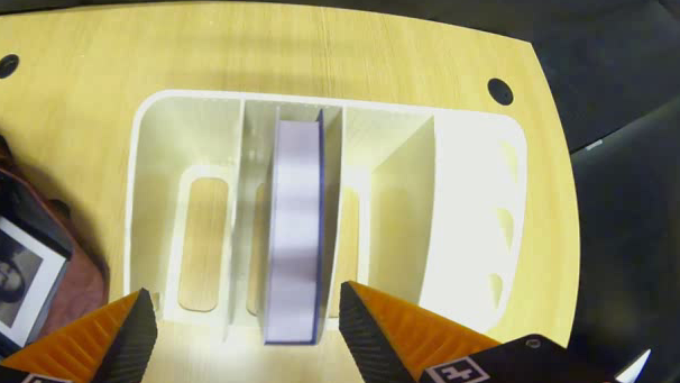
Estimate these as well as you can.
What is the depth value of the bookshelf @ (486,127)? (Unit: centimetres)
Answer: Roughly 31.2 cm
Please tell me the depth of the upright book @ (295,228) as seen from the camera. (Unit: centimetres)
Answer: Roughly 20.7 cm
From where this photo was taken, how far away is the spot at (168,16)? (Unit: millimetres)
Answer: Roughly 469 mm
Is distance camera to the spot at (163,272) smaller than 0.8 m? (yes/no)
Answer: Yes
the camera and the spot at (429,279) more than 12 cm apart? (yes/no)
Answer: Yes
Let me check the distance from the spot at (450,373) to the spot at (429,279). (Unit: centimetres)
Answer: Roughly 22.4 cm
